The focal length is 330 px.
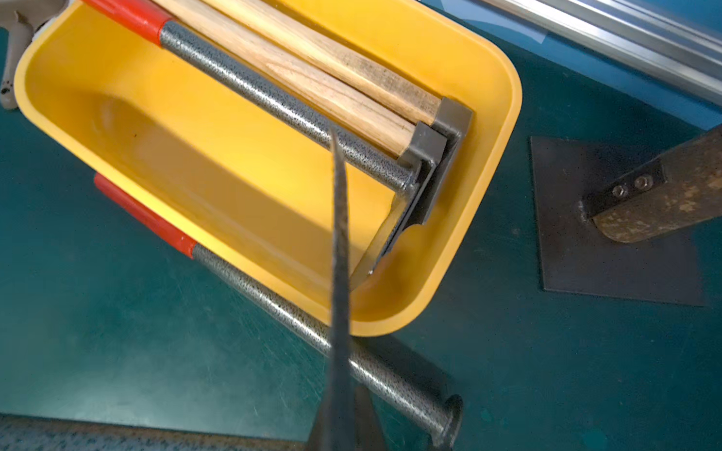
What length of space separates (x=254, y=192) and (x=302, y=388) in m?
0.164

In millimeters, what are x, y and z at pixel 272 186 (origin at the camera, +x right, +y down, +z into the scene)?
(-83, -34, 301)

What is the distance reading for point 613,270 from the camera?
31.0 cm

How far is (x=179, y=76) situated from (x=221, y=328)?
9.38 inches

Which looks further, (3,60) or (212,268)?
(3,60)

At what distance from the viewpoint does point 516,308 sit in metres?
0.294

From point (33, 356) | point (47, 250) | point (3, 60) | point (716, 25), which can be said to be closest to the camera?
point (33, 356)

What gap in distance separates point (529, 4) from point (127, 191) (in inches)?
14.10

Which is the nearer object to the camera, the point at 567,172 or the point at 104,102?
the point at 104,102

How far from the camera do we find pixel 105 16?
26.1 centimetres

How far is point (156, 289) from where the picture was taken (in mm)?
268

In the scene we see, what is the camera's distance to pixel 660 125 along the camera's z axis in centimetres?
36.5

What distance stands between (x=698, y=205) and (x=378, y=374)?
0.800 ft

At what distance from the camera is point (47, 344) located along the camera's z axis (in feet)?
0.810

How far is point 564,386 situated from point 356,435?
270mm

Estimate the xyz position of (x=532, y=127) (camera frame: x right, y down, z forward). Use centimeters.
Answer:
(17.4, -9.3, 35.1)

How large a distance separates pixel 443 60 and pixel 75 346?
15.34 inches

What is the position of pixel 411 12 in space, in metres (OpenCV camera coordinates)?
(0.042, -0.171, 0.288)

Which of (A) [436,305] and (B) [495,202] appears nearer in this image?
(A) [436,305]

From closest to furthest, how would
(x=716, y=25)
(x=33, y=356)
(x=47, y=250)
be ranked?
1. (x=33, y=356)
2. (x=47, y=250)
3. (x=716, y=25)

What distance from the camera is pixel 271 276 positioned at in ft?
0.676

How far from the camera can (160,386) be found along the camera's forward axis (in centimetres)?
24.7

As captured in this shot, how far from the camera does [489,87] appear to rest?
29.2 centimetres
